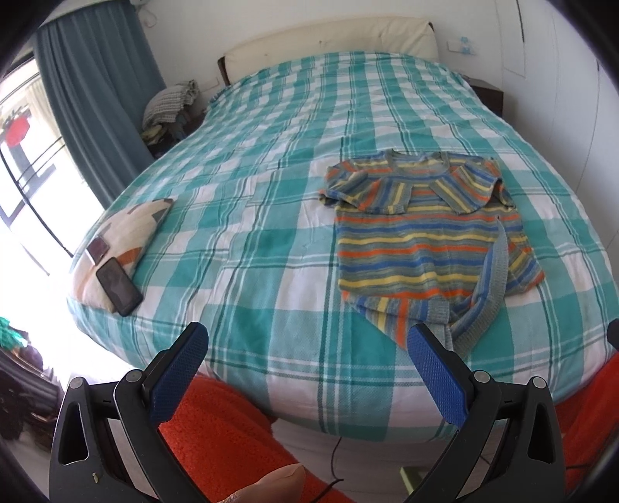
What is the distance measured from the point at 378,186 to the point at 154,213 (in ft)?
2.02

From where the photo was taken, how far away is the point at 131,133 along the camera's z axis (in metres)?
1.44

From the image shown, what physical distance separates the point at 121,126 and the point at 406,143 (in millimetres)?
2132

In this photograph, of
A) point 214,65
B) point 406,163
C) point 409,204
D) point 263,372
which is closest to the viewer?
point 263,372

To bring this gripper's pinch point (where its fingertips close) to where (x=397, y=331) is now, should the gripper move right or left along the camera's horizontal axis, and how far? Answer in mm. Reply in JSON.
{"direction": "right", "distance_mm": 115}

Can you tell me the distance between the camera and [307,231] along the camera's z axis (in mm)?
448

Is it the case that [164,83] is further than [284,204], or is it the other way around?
[164,83]

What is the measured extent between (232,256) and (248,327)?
0.526 ft

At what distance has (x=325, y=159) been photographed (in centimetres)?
58.6

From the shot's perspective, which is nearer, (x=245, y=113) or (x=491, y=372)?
(x=491, y=372)

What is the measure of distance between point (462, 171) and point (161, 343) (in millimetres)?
720

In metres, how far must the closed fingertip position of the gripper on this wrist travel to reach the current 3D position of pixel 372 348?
0.19

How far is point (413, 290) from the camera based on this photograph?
30.8 cm

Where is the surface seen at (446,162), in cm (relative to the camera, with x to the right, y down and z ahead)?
(33.1, -22.2, 46.2)

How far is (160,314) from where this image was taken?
0.40 meters

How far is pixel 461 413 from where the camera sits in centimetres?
5.4

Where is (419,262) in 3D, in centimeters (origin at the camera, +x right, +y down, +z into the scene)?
(16.9, 1.0, 33.0)

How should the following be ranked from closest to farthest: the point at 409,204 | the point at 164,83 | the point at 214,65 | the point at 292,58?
the point at 409,204 → the point at 292,58 → the point at 214,65 → the point at 164,83

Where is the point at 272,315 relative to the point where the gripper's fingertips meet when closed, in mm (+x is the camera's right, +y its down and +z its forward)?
(-50, 54, 220)

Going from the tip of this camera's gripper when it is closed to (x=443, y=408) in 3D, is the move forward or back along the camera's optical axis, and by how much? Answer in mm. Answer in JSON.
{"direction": "back", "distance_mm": 65}

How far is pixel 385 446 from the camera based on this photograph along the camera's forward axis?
1.686 feet

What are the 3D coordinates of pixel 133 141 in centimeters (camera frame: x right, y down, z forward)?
(-148.3, -98.4, 147.5)

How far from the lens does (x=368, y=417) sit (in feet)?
0.85

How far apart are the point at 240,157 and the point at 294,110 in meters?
0.51

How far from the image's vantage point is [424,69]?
3.414 ft

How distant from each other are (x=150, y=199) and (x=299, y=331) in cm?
81.9

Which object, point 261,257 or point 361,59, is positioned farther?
point 361,59
